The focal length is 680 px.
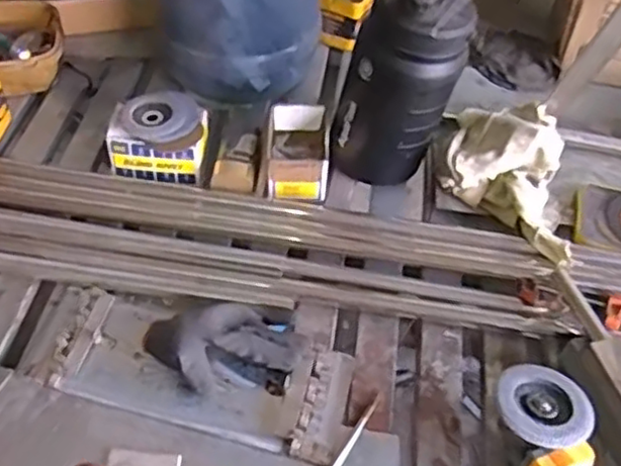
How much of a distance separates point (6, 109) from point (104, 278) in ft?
1.143

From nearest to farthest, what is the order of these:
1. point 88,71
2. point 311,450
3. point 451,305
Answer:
point 311,450, point 451,305, point 88,71

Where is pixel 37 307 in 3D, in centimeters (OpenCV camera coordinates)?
(-33.6, 9.2, 81.4)

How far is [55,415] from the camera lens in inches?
28.50

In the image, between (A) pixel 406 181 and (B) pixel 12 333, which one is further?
(A) pixel 406 181

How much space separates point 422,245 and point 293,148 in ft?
0.726

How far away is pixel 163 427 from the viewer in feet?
2.410

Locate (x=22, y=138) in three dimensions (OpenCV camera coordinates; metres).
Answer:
(-0.442, -0.144, 1.014)

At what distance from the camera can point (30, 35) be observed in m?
1.024

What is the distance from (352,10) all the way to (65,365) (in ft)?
2.388

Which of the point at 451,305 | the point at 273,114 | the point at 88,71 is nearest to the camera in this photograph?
the point at 451,305

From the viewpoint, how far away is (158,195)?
93.6 centimetres

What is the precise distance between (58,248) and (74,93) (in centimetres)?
31.7

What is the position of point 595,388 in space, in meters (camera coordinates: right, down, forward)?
(0.305, 0.168, 0.759)

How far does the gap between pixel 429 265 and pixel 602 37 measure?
330 millimetres

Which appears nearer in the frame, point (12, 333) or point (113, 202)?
point (12, 333)

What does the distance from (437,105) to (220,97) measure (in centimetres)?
35.3

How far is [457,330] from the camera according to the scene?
2.750ft

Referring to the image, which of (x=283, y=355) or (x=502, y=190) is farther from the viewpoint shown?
(x=502, y=190)

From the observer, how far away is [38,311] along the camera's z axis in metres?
0.809

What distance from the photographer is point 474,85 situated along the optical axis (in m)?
1.135

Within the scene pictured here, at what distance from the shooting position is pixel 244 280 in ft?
2.783

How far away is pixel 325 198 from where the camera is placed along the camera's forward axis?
957mm
